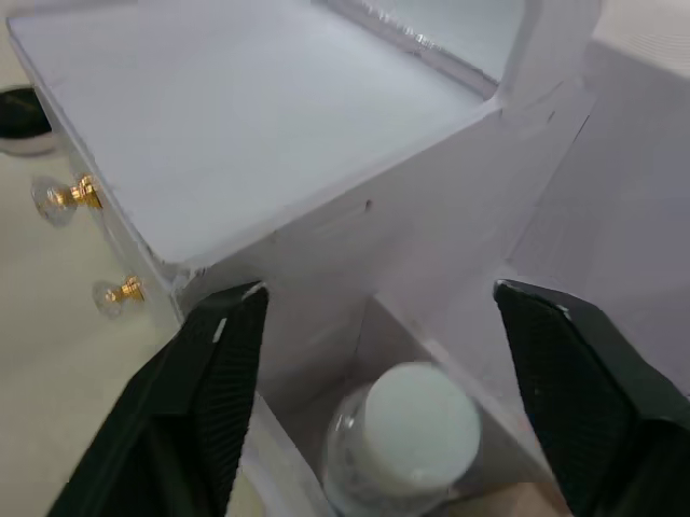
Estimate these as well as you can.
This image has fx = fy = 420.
the white-capped bottle @ (414, 429) camera distance: 8.9 cm
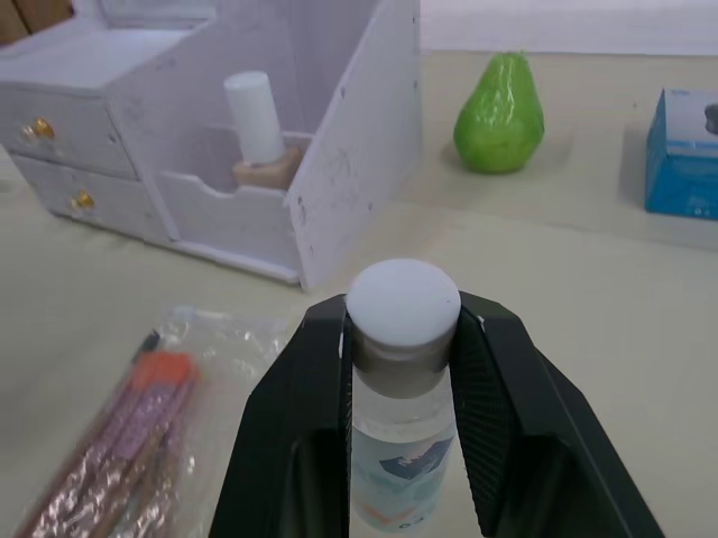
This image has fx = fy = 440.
the white cap @ (403, 306) camera distance: 8.5 cm
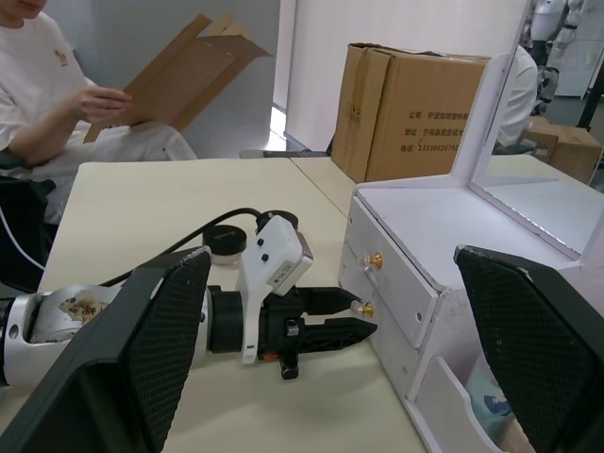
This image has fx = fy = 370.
the person @ (66, 105) camera distance: 81.7 cm
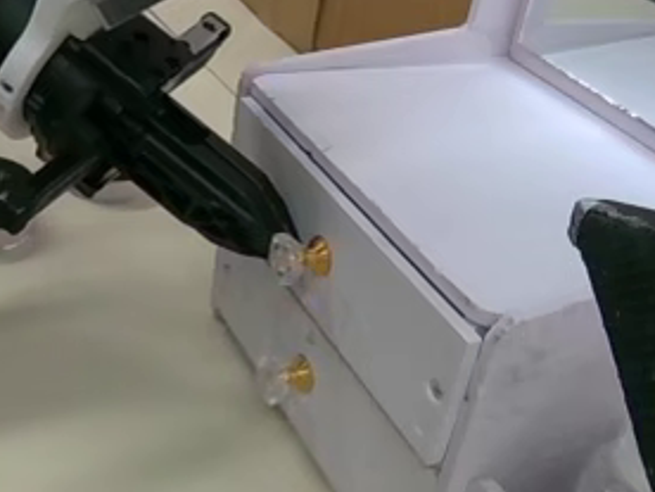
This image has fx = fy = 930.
the surface at (252, 395) camera distance: 37.8 cm
